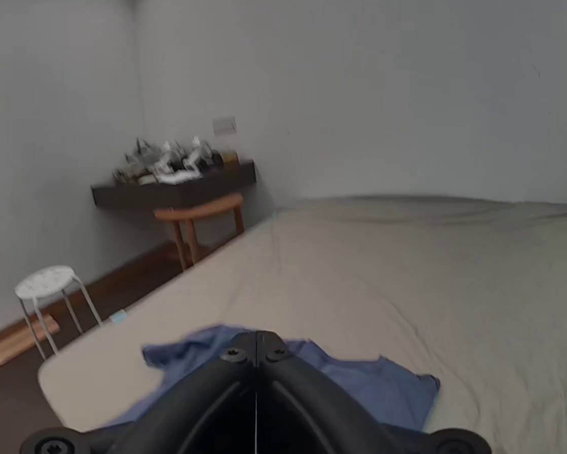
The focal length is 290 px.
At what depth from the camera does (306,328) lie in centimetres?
60.1

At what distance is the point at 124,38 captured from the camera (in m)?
1.683

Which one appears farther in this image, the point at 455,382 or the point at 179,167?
the point at 179,167

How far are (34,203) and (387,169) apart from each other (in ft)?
6.749

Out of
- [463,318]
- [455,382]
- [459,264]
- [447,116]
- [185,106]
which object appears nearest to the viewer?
[455,382]

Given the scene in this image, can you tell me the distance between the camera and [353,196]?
5.018ft

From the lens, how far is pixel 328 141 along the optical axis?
4.860 feet

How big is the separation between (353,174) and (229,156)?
71.0 cm

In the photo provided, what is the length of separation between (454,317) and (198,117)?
6.004 ft

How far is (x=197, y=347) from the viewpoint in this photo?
0.519 meters

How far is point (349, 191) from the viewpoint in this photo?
1.531m

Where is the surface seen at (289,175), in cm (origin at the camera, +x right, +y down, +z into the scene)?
(3.7, -29.7, 166.0)

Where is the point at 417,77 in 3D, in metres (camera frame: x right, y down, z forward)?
(0.656, -0.697, 1.162)

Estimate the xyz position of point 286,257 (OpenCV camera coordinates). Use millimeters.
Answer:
(9, 101, 950)

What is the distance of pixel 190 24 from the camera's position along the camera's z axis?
155.4 cm

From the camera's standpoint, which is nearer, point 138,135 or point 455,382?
point 455,382

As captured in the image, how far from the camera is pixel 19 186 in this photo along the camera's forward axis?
47.75 inches

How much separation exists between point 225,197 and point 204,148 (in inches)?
12.56

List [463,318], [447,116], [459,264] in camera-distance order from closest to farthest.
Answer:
[463,318] < [459,264] < [447,116]

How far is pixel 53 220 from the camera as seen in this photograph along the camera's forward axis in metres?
1.439

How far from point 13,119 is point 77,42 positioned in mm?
730

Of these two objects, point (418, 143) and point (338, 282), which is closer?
point (338, 282)

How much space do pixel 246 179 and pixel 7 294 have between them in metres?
1.665
